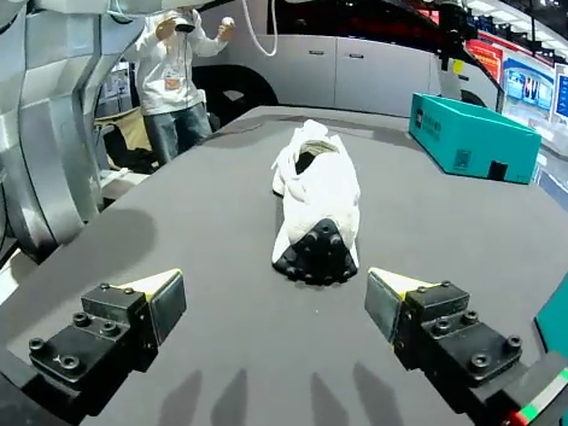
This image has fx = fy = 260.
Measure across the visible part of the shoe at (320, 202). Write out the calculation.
Real span ≈ 7.2 cm
Edges: (283, 202), (358, 202)
Span in the image = 358 − 283 = 75 px
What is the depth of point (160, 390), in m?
0.132
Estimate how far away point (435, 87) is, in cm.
220.9
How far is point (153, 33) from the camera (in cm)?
99.6
